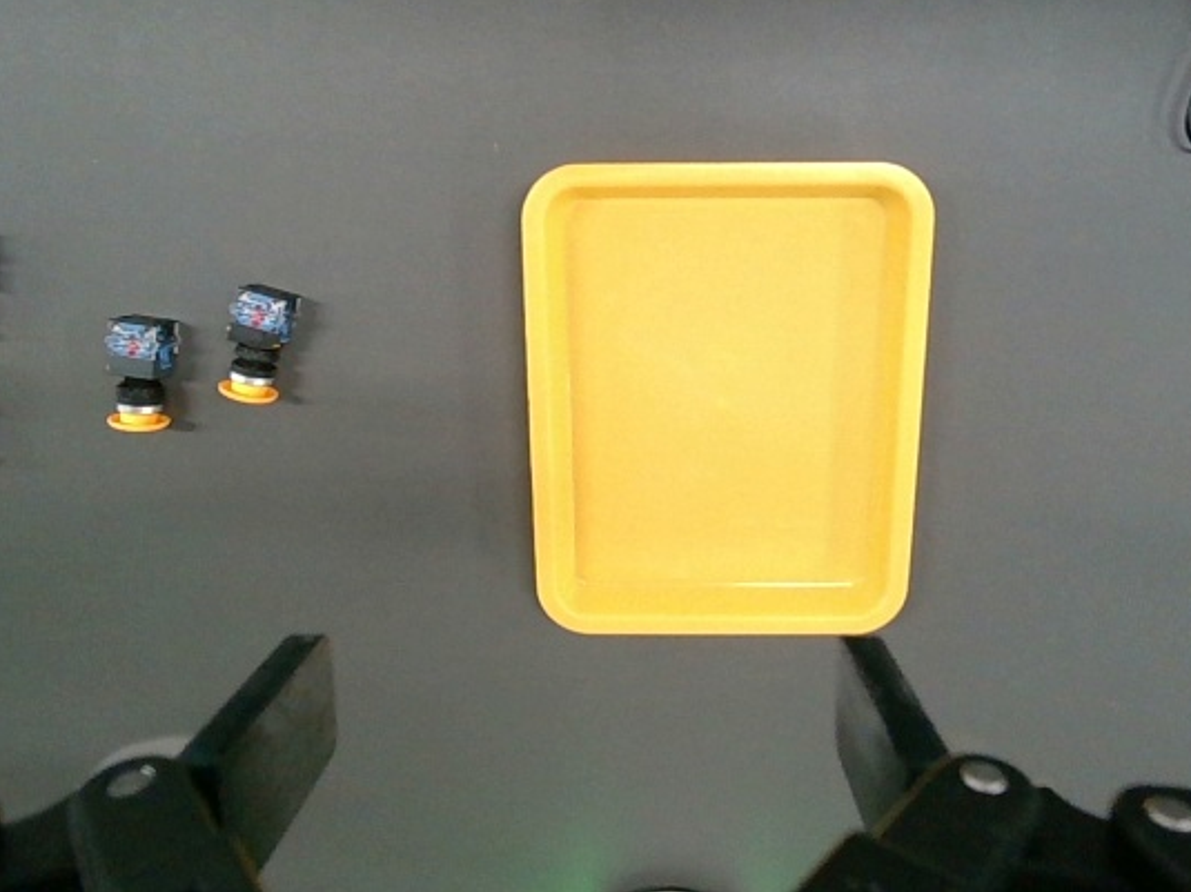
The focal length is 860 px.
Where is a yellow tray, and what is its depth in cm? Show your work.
Location: (724, 314)
Edge pixels: (727, 165), (727, 632)
Size in pixels = 632 - 165 = 467 px
Real size ≈ 33.1 cm
Distance from the camera = focal length · real size / size in pixels = 860 · 33.1 / 467 = 61.0 cm
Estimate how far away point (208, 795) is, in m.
0.111
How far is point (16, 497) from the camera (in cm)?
64.9
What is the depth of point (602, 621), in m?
0.626
